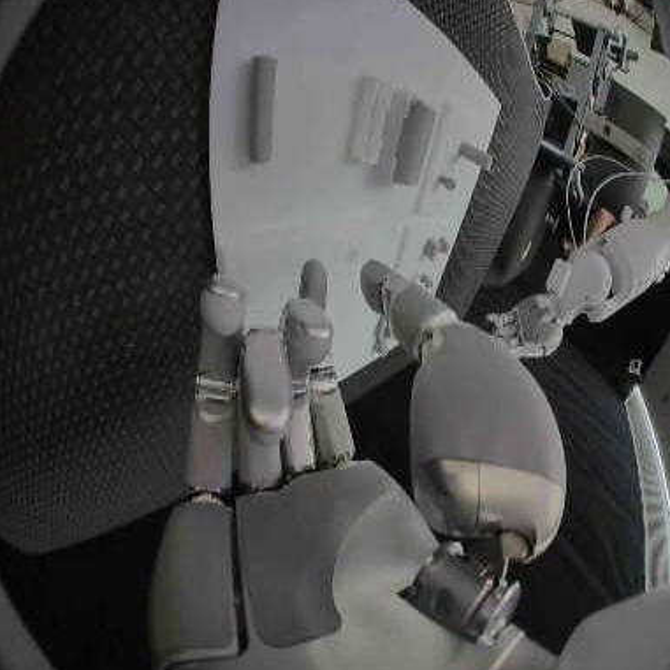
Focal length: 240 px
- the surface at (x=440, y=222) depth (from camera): 31cm
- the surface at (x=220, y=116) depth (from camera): 11cm
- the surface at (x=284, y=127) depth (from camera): 13cm
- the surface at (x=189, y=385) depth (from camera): 20cm
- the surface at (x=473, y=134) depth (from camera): 24cm
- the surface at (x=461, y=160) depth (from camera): 25cm
